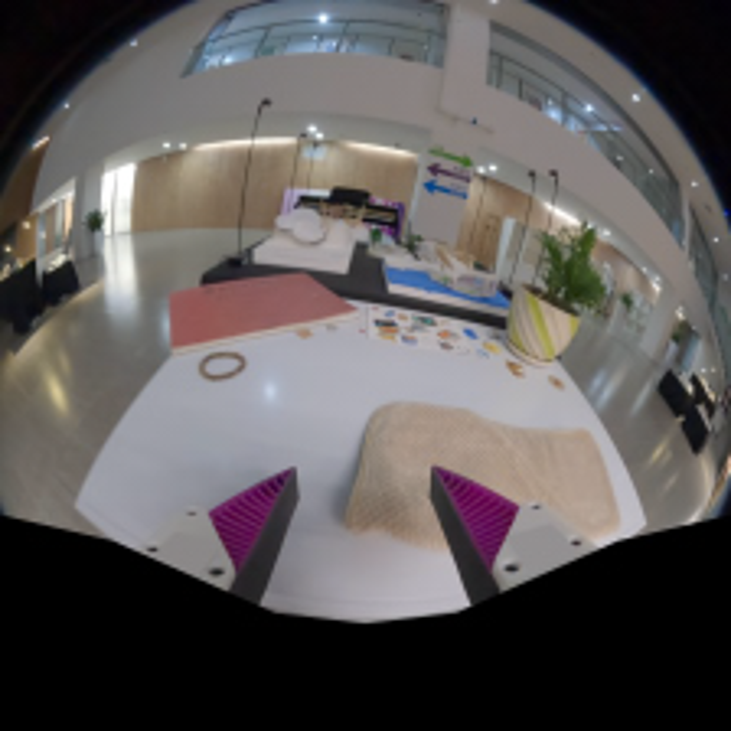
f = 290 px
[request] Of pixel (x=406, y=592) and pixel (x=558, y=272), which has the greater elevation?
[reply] Pixel (x=558, y=272)
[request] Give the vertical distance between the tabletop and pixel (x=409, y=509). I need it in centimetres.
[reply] 3.0 cm
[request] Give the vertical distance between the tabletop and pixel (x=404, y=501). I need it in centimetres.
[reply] 3.0 cm
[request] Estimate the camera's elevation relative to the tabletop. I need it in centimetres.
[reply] 25.4 cm
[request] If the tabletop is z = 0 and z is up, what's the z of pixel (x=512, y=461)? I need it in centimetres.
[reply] 2.6 cm
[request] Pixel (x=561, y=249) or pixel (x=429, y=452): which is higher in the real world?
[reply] Pixel (x=561, y=249)
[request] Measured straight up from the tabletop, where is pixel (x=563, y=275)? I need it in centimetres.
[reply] 21.6 cm
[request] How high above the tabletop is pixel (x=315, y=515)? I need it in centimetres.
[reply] 0.0 cm
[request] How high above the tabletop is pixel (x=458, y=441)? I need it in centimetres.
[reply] 2.5 cm
